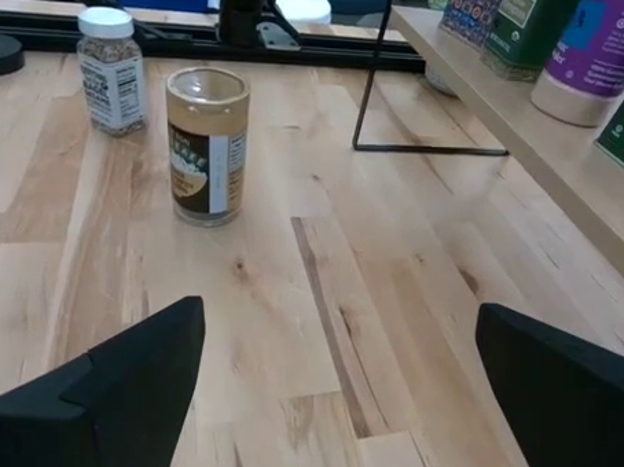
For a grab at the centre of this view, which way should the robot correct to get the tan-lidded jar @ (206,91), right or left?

Left.

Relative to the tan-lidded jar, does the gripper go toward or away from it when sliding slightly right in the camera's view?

Away from.

